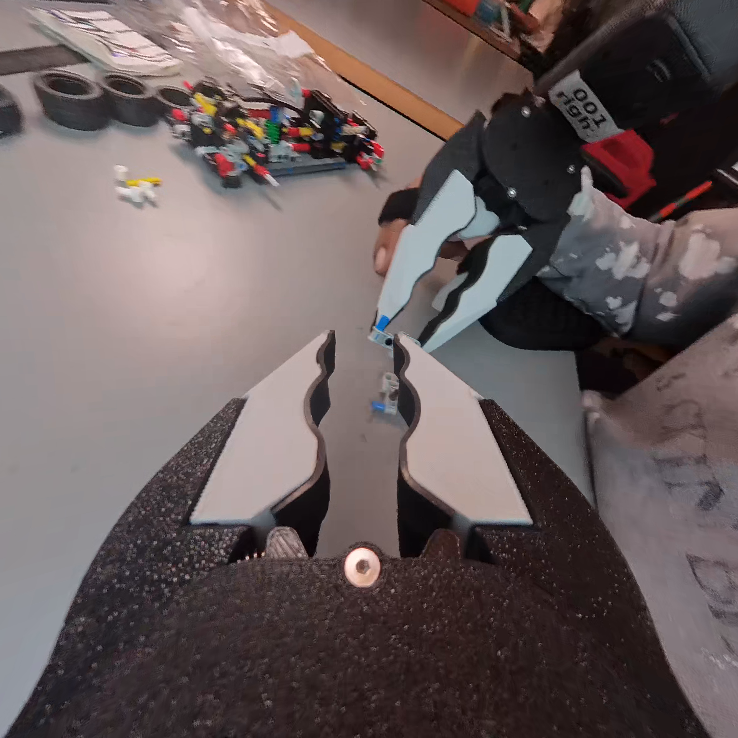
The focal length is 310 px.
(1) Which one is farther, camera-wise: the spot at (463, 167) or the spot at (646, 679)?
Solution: spot at (463, 167)
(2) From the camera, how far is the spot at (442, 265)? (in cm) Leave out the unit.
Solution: 34.0
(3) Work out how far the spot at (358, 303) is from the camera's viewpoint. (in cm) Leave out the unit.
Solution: 26.4
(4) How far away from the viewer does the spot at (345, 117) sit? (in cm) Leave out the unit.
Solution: 32.9
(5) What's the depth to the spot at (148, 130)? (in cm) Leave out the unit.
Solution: 28.1
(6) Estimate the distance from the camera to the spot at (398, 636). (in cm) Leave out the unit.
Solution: 4.4
